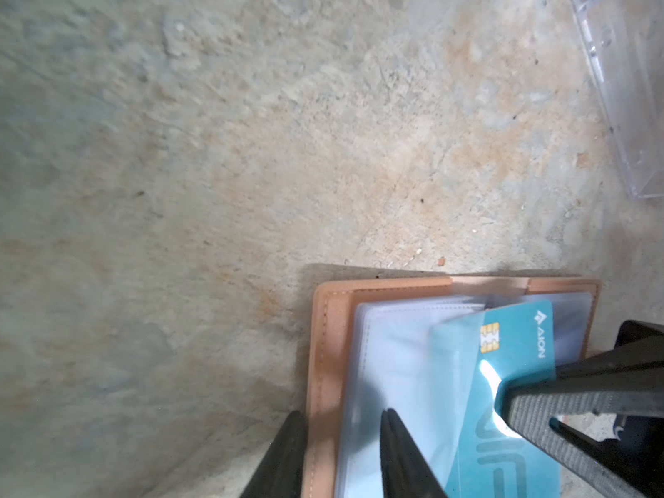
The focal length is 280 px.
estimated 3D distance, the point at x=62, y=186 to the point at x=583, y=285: 21.0 centimetres
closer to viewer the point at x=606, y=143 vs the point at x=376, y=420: the point at x=376, y=420
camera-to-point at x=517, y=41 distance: 10.5 centimetres
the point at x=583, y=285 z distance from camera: 14.0 centimetres
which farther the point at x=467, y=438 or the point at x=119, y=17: the point at x=467, y=438
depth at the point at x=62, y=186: 6.7 centimetres
